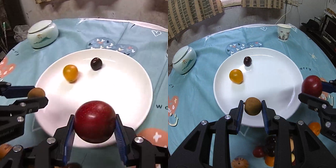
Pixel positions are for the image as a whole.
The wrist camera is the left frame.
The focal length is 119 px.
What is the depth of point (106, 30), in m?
0.432
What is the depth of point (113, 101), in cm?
23.9
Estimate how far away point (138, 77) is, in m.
0.252
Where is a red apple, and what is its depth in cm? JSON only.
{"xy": [95, 122], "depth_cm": 9.4}
